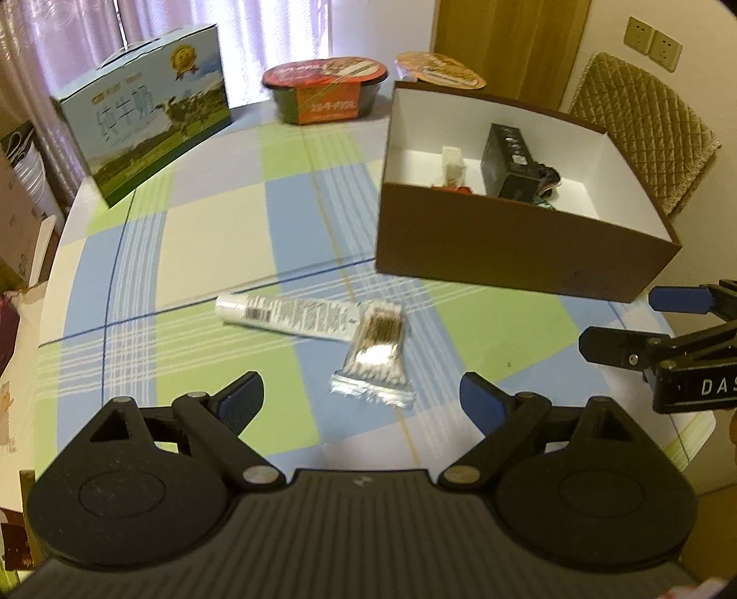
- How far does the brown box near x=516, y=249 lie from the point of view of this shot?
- The camera is 30.0 cm from the brown box near x=516, y=249.
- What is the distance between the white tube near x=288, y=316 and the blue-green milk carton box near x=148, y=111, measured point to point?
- Around 38.5 cm.
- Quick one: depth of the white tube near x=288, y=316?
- It's roughly 31.4 cm from the lens.
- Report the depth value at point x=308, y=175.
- I'd say 45.1 cm.
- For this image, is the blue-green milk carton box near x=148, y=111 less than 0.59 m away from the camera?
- yep
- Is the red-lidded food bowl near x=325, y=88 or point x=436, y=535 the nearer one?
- Point x=436, y=535 is nearer.
